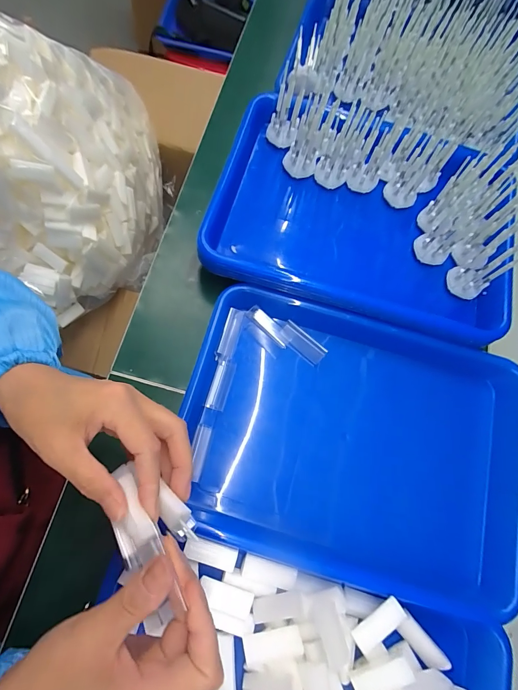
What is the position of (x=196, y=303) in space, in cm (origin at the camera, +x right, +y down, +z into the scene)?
(-7.4, -4.3, 38.5)

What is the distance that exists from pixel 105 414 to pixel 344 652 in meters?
0.258

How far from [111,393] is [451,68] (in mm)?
592

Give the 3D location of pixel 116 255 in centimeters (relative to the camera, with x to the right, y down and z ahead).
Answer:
(-22.1, -13.2, 50.6)

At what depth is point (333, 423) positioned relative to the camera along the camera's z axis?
14.04 inches

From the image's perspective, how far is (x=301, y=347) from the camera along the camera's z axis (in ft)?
1.209

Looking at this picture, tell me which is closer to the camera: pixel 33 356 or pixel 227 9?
pixel 33 356

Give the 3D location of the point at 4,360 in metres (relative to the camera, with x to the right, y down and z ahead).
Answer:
(-0.179, 0.012, 0.213)

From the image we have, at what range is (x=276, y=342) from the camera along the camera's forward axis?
1.200 feet

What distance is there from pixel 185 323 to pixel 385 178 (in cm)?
30.2

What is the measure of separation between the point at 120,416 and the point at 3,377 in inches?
3.60

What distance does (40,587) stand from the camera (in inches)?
9.68

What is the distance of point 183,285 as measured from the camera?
39.2cm

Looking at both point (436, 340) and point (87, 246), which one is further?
point (87, 246)

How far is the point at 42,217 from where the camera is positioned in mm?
429

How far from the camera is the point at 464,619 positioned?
269mm

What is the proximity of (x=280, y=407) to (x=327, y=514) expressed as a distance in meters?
0.114

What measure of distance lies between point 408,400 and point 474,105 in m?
0.403

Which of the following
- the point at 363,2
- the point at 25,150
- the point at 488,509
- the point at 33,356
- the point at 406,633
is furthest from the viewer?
the point at 363,2

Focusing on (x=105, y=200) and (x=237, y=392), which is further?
(x=105, y=200)

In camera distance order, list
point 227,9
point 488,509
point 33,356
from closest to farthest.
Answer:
point 33,356, point 488,509, point 227,9

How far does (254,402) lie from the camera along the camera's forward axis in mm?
338

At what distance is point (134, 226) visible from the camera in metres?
0.536
